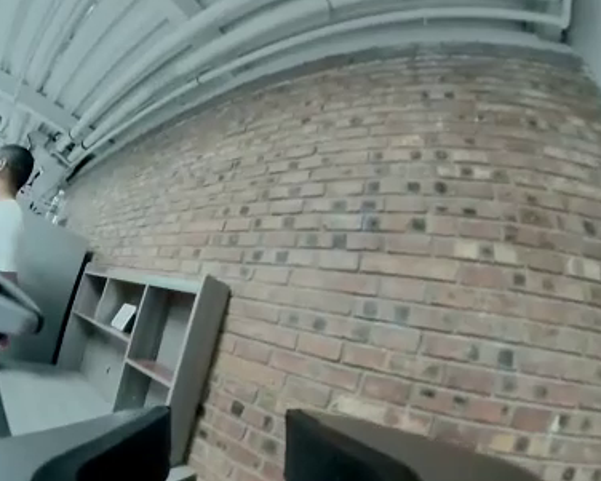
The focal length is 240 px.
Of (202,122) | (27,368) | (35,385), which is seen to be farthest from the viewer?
(202,122)

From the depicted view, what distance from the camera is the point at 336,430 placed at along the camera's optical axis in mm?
65

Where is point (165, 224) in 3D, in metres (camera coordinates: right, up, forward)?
(-0.636, 0.100, 1.044)

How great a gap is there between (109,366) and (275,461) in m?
0.863

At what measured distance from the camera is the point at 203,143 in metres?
1.233

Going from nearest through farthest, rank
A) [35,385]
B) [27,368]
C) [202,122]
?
[35,385], [27,368], [202,122]

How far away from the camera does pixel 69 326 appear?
787 mm

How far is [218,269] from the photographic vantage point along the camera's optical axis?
2.664ft

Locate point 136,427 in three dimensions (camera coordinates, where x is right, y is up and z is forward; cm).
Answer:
(-4.8, -5.7, 4.7)

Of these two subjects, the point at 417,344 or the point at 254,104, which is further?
the point at 254,104

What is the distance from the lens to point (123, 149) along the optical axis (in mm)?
1817

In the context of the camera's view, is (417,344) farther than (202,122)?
No

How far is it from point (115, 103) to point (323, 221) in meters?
2.432

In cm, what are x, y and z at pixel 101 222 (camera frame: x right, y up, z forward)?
(-141.6, 20.2, 138.3)

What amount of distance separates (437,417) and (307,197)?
705 mm

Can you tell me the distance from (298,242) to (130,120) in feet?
5.803

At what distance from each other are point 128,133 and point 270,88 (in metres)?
1.528

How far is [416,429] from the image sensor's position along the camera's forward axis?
1.430ft

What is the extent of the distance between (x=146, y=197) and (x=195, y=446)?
1312mm

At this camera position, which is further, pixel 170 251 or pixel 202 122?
pixel 202 122

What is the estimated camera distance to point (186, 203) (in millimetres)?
1049

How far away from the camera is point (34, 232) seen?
85.2 cm

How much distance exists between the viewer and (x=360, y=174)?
0.793 meters
